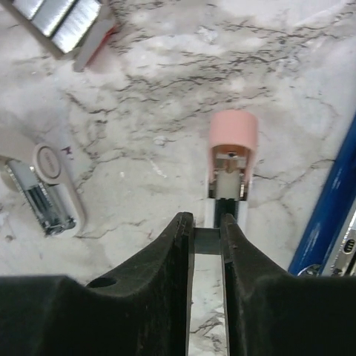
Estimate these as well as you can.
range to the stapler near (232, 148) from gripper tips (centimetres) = 3.6
